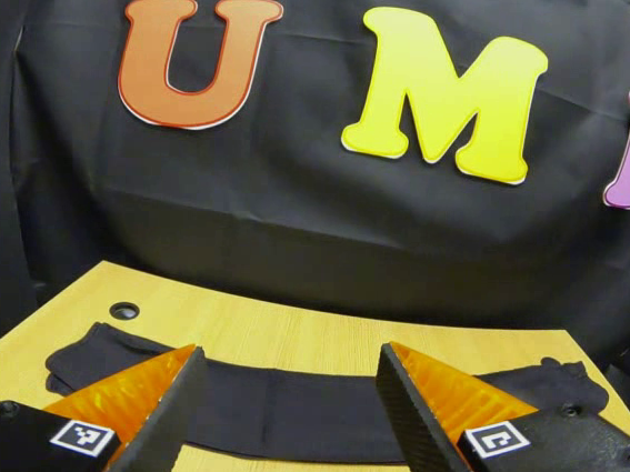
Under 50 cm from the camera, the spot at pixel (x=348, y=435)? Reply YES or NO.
YES

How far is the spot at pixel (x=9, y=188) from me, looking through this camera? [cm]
58.8

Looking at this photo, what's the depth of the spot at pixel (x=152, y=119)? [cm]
58.1

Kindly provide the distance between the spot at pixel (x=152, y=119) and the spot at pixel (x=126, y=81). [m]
0.111

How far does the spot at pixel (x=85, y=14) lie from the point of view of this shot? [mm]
479

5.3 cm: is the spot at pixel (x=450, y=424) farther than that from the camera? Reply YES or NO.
YES

